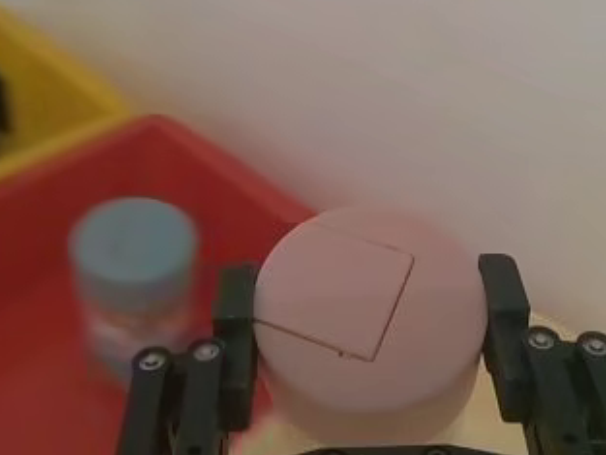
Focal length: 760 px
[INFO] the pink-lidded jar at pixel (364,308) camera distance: 6.5 inches
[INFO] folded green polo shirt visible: No
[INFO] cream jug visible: No
